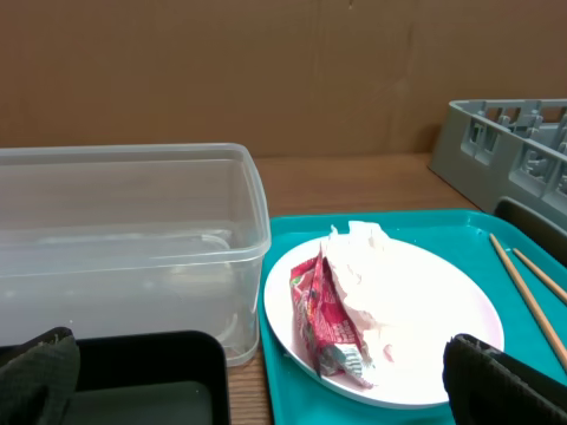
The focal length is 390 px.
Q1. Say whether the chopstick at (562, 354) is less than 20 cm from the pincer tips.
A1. No

